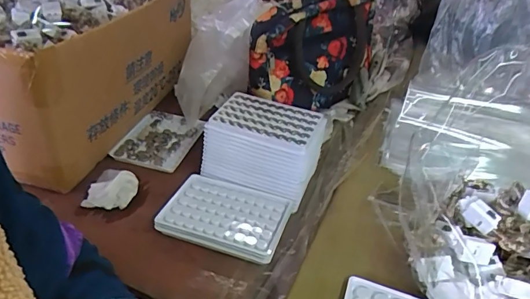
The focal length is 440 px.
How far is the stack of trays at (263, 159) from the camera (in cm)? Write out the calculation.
Edge pixels: (205, 123), (316, 167)
Actual size ≈ 14.7 cm
Apparent size = √((316 - 205)² + (167 - 123)²) = 119 px
Distance = focal length · actual size / apparent size = 440 · 14.7 / 119 = 54.4 cm
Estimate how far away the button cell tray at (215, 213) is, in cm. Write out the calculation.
Edge pixels: (167, 202), (280, 237)
Actual size ≈ 13.3 cm
Apparent size = √((280 - 167)² + (237 - 202)²) = 118 px
Distance = focal length · actual size / apparent size = 440 · 13.3 / 118 = 49.6 cm
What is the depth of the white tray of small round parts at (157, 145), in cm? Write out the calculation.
Edge pixels: (108, 154), (205, 122)
Actual size ≈ 14.1 cm
Apparent size = √((205 - 108)² + (154 - 122)²) = 102 px
Distance = focal length · actual size / apparent size = 440 · 14.1 / 102 = 60.8 cm
